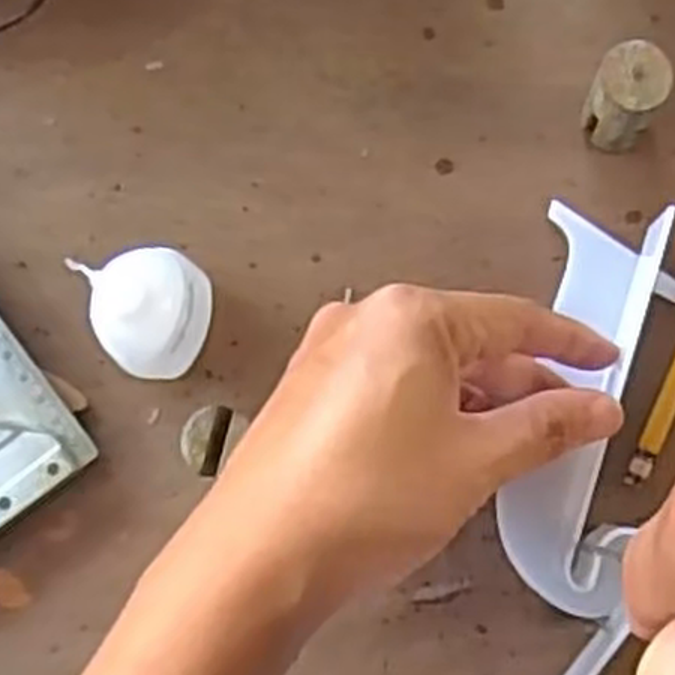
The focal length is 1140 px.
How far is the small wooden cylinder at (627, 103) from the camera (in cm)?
41.3
